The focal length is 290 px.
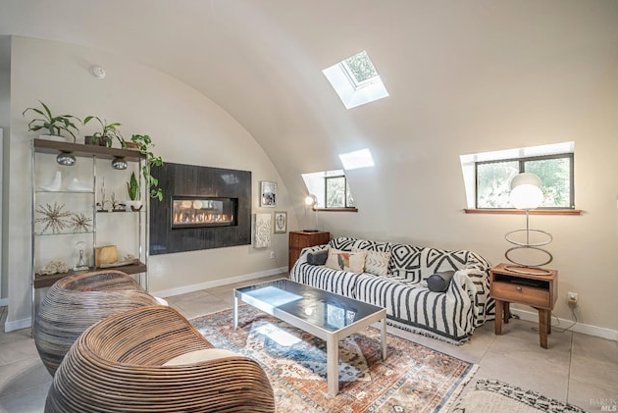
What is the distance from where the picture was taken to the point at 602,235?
2.71 metres

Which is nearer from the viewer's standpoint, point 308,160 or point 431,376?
point 431,376

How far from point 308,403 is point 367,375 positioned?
0.53 m

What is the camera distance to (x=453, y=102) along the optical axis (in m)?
2.88

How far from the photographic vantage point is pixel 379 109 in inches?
131

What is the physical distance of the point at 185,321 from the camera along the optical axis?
175 cm

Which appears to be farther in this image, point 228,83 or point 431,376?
point 228,83

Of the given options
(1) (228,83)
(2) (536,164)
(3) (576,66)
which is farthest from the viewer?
(1) (228,83)

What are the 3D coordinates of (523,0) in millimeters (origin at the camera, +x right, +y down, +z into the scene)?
(1508, -1449, 2012)

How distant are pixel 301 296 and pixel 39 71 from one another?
370 cm

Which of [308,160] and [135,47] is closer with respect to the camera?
[135,47]

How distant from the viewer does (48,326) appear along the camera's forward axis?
5.77 feet

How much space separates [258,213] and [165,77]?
247cm

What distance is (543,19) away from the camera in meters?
2.08

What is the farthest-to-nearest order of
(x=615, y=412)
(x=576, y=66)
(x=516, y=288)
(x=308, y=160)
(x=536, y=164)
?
(x=308, y=160) > (x=536, y=164) > (x=516, y=288) > (x=576, y=66) > (x=615, y=412)

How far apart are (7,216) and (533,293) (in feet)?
19.8

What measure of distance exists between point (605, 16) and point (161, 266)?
5.05m

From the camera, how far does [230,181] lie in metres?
4.68

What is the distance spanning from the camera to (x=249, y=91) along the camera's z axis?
13.2 feet

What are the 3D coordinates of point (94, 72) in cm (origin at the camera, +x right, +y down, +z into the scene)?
(-252, -158, 338)

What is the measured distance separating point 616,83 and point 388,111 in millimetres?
1827

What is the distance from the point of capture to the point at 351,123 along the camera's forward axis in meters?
3.70

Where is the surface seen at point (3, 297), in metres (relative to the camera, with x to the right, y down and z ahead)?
(-3.86, 1.15, 3.63)
